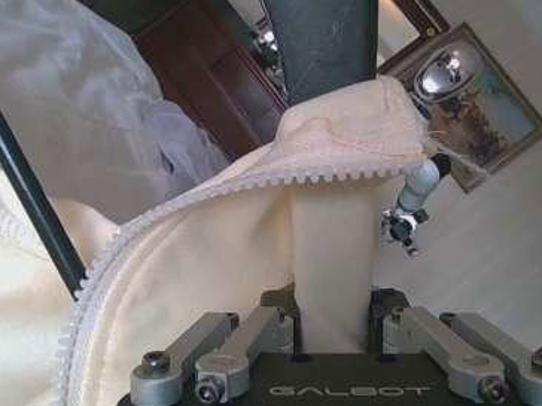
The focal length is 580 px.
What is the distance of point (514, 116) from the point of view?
327.0 centimetres

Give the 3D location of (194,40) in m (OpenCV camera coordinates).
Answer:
(-0.395, -0.846, 3.011)

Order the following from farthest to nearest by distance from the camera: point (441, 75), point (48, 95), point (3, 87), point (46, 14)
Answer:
point (441, 75), point (46, 14), point (48, 95), point (3, 87)

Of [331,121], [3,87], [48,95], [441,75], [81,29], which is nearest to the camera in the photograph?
[331,121]

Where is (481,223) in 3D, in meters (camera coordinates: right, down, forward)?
(1.220, 0.119, 3.327)

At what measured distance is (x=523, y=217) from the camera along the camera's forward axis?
3.293 m

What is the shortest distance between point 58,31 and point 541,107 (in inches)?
116.46

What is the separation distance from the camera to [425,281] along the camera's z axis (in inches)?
133.00

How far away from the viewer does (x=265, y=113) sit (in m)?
2.996

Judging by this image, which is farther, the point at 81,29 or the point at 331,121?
the point at 81,29

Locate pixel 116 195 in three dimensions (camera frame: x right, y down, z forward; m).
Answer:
(-0.202, -0.011, 0.781)

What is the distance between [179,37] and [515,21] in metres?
1.930

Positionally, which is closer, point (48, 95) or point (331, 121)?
point (331, 121)

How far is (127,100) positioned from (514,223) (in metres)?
2.732

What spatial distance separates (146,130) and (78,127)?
322 millimetres

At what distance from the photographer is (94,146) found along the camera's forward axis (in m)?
0.822

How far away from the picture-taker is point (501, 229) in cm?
331.2

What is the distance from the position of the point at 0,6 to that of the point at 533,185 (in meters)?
3.093

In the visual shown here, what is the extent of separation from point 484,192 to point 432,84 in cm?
177.6

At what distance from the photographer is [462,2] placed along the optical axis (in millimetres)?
3305

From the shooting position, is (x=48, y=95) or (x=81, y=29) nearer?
(x=48, y=95)

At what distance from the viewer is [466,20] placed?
3.306m

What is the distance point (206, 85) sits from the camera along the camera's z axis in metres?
3.028
